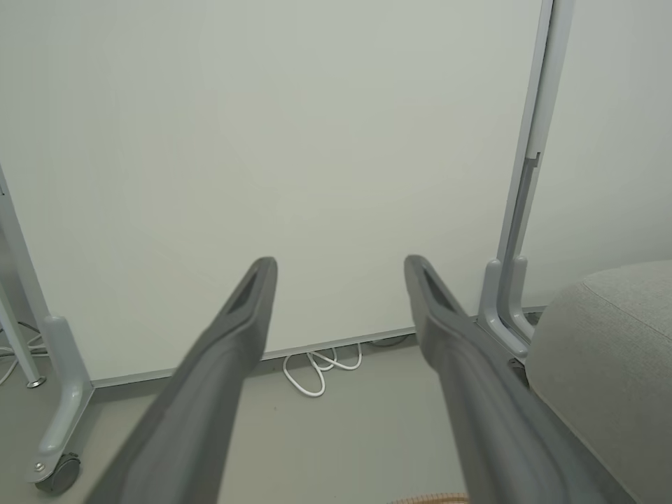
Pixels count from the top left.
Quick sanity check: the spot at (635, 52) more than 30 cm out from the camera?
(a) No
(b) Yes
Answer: (b)
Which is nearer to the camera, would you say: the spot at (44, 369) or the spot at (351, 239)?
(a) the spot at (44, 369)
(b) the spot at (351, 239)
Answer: (b)
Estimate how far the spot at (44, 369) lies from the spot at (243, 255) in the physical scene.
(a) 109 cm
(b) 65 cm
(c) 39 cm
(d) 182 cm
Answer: (b)
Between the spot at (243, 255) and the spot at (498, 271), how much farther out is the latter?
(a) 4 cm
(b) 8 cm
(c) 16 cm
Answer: (c)
